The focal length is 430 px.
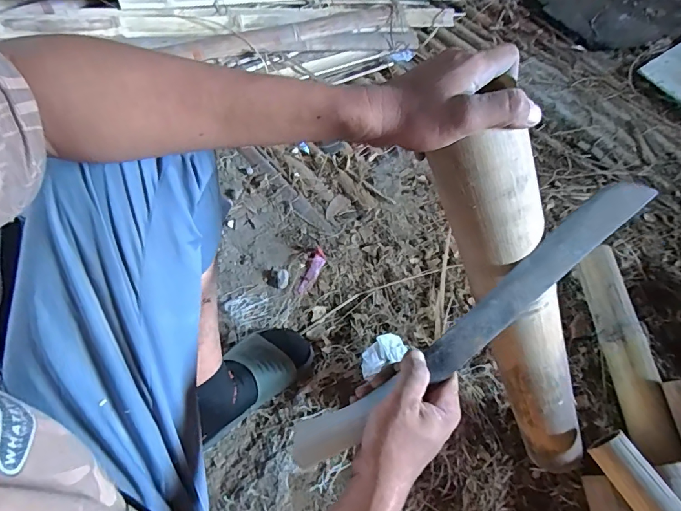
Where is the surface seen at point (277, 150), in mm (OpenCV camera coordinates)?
(-156, -260, 1055)

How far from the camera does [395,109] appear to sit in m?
0.318

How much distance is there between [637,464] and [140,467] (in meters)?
0.595

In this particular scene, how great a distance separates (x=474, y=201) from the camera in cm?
36.6

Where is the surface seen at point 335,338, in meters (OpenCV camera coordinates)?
(-0.011, 0.160, 0.819)

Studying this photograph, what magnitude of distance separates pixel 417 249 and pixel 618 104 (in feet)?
2.691

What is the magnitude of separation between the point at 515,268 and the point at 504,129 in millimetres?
136

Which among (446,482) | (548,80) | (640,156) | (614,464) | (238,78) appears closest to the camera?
(238,78)

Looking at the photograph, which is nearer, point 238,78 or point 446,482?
point 238,78

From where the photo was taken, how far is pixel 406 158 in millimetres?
1054

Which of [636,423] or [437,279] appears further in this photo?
[437,279]

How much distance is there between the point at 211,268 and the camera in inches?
20.64

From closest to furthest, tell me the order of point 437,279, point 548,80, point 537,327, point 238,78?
point 238,78 → point 537,327 → point 437,279 → point 548,80

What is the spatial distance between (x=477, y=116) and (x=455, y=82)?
0.104 feet

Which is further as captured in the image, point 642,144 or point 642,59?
point 642,59

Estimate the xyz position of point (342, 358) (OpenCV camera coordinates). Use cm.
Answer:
(0.3, 19.1, 78.7)

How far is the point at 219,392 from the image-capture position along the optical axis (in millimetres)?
627

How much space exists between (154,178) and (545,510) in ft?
2.432

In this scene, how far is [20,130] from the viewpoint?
0.961 feet

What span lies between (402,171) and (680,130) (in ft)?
2.716

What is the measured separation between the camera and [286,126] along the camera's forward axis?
327 millimetres

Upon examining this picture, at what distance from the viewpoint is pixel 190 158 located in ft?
1.297

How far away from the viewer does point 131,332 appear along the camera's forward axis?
401mm
